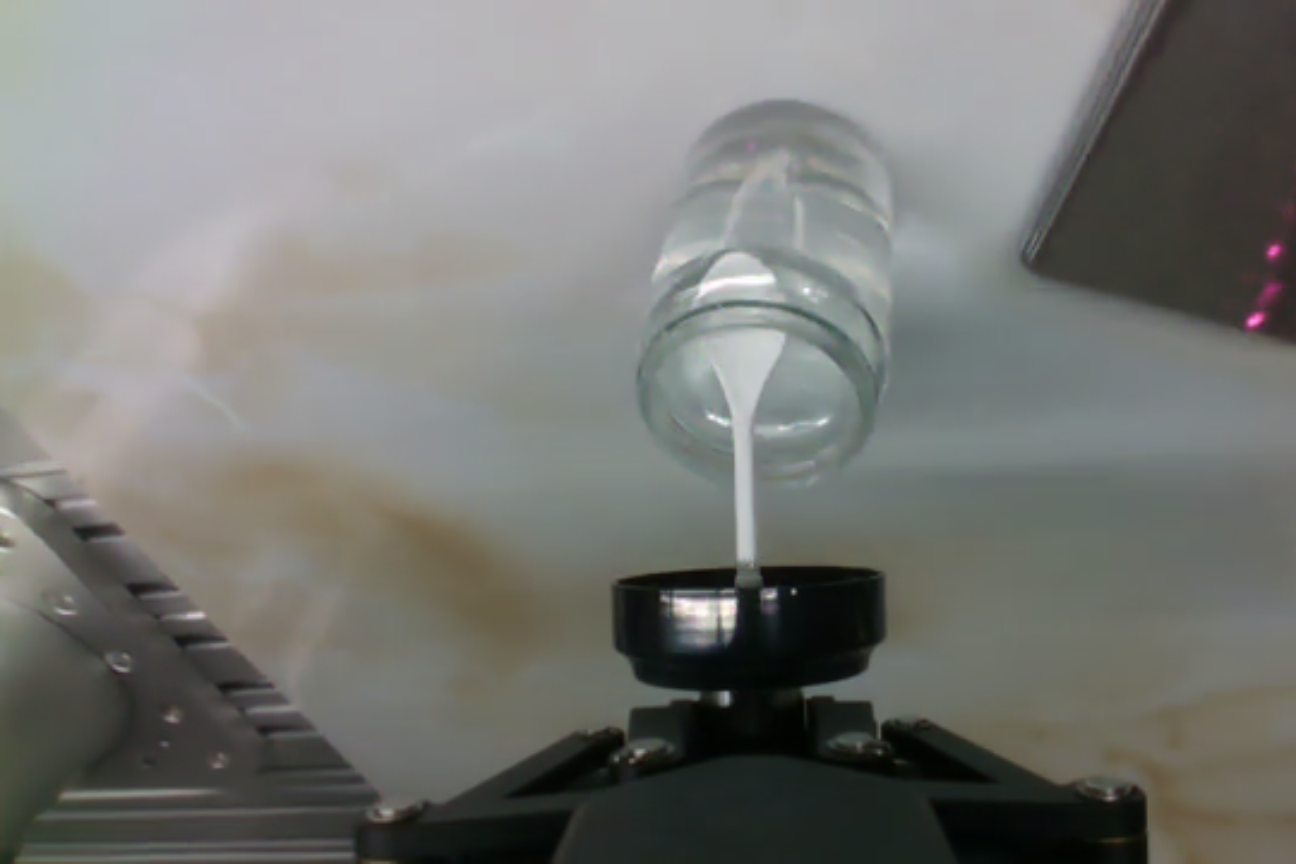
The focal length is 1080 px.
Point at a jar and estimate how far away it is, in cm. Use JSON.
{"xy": [776, 248], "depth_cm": 26.2}
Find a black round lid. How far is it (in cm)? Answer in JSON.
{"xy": [711, 634], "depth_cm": 15.0}
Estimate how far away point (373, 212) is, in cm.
36.0
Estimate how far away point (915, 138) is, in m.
0.322
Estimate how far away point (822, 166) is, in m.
0.301
